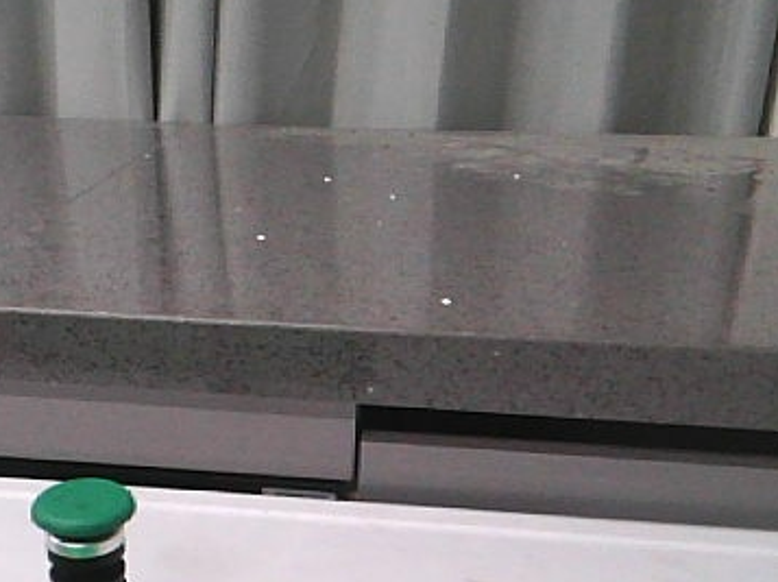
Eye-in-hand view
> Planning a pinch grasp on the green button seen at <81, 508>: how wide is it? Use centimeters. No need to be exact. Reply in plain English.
The real-world width of the green button seen at <81, 508> is close to 4 centimeters.
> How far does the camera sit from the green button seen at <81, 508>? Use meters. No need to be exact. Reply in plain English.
The distance between the lens and the green button seen at <81, 508> is 0.39 meters.
